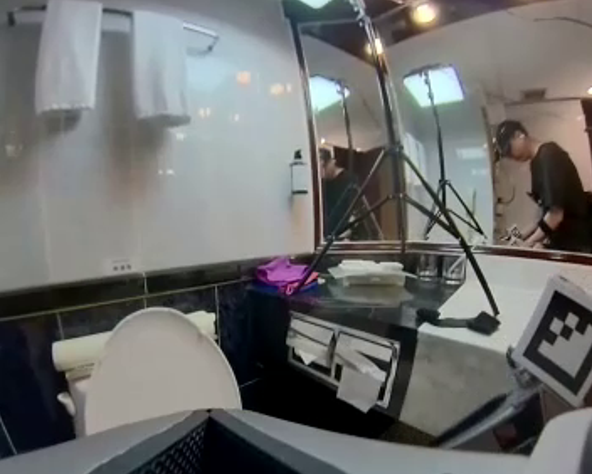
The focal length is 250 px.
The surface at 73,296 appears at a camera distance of 43.5 centimetres.
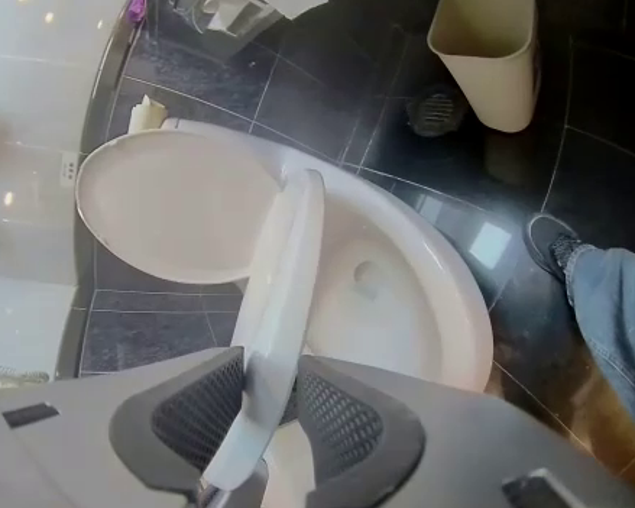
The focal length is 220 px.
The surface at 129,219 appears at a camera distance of 36.5 centimetres.
